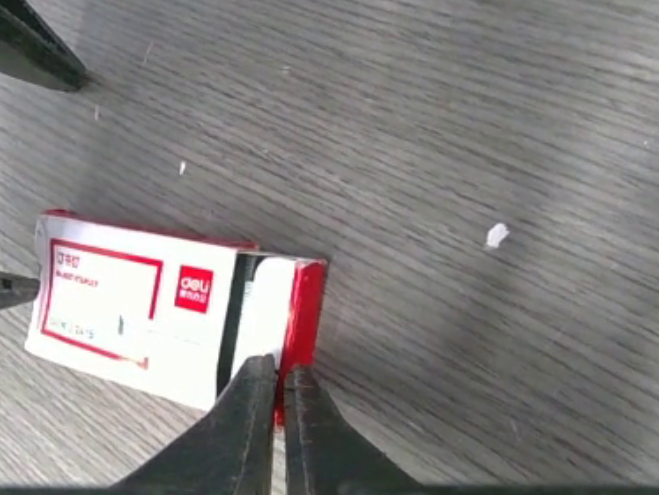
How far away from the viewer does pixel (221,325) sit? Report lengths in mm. 150 mm
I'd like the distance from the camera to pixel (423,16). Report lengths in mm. 145 mm
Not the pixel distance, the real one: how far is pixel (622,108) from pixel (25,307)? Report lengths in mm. 166 mm
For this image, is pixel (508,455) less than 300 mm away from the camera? yep
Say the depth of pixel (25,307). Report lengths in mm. 201 mm
